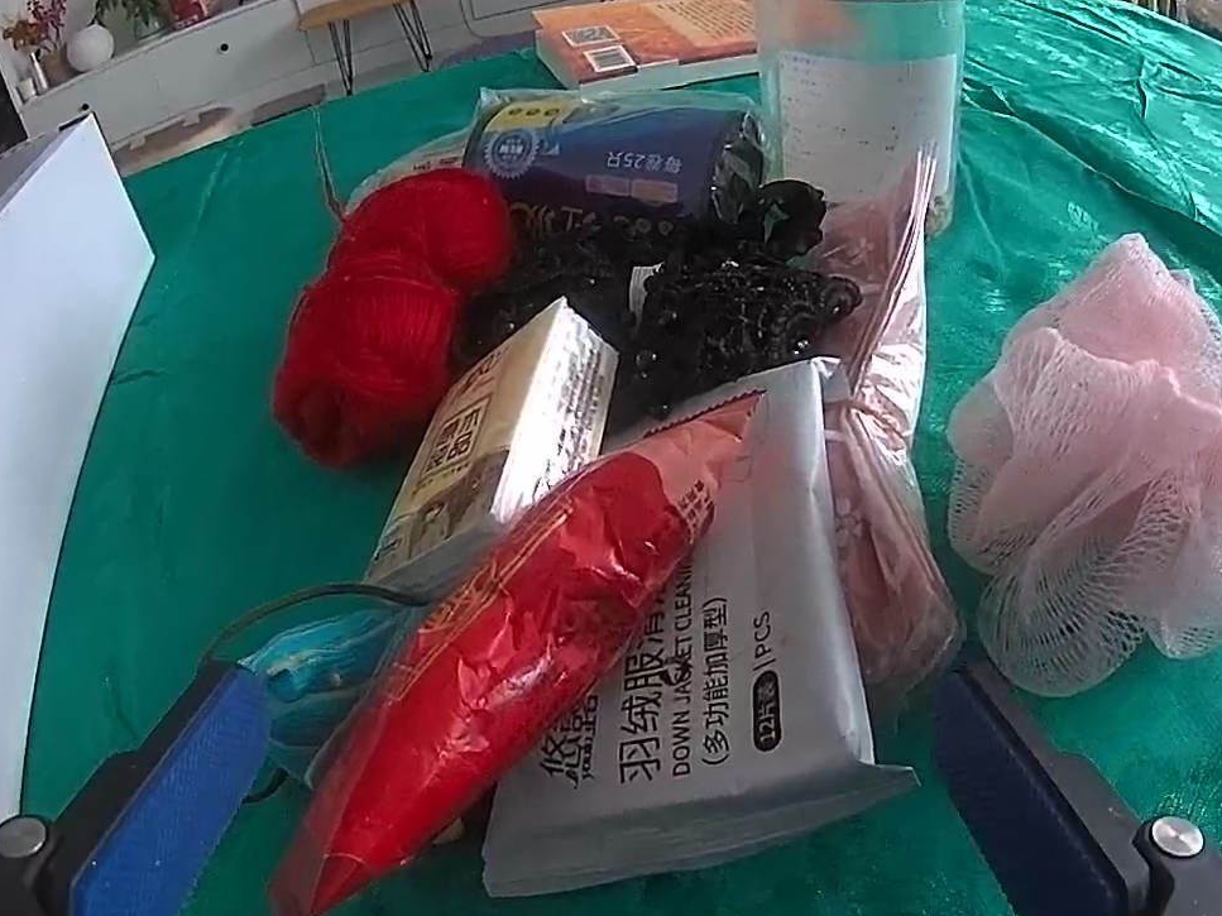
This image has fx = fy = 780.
Working rightmost-first in the camera view, which should be grasped before the other, the tissue pack at (506, 449) or the white wipes pack at (709, 714)? -> the white wipes pack
If the image were displayed upside down on a monitor, which of the book or the tissue pack at (506, 449) would a viewer see further up the screen? -> the tissue pack
If a laser dot intended for the tissue pack at (506, 449) fell on the white wipes pack at (709, 714), would the dot be off to the right or left of where it should be? -> right
Would the book need a longer hook than the red packet at (506, 663) to pull it in to the camera? -> yes
